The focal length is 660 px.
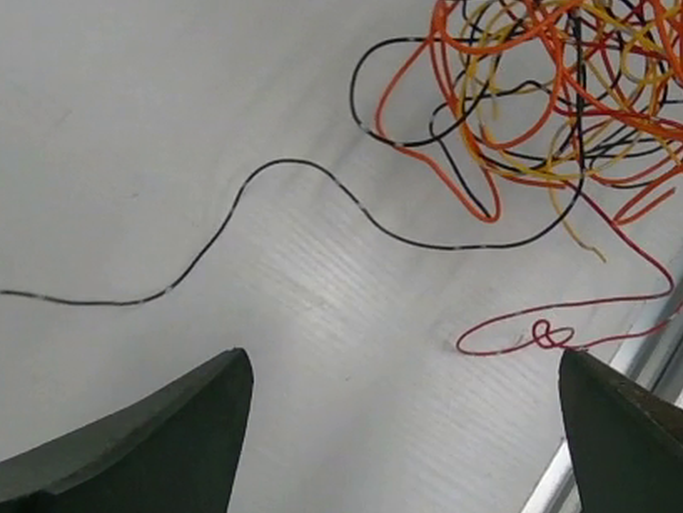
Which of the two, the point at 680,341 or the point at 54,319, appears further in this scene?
the point at 680,341

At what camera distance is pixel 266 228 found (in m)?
0.301

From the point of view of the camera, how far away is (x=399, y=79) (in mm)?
319

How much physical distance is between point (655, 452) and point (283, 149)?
0.243 m

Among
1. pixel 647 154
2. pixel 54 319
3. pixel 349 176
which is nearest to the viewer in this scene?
pixel 54 319

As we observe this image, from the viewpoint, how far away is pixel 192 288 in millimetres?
294

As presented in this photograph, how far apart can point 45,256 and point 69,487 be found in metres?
0.231

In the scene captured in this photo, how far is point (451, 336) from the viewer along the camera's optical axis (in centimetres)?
30.7

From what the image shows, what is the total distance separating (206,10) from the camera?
1.021ft

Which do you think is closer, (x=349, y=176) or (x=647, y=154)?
(x=349, y=176)

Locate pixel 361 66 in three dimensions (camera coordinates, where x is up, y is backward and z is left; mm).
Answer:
(90, -317, -10)

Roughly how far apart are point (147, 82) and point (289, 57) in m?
0.064

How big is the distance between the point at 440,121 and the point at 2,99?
192 mm

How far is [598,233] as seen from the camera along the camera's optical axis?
0.324 metres

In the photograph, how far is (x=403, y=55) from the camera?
321 millimetres

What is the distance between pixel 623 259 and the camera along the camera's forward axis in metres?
0.324

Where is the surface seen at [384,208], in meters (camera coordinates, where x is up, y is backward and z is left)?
(0.023, -0.310, -0.021)

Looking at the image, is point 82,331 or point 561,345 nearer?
point 82,331

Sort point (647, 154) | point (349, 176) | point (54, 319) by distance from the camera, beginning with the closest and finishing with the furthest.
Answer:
point (54, 319)
point (349, 176)
point (647, 154)

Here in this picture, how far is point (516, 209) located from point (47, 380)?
22.4 centimetres

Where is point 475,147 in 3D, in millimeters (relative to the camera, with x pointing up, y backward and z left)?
(51, -309, -64)

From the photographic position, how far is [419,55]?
0.322m

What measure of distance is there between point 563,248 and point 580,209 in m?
0.022
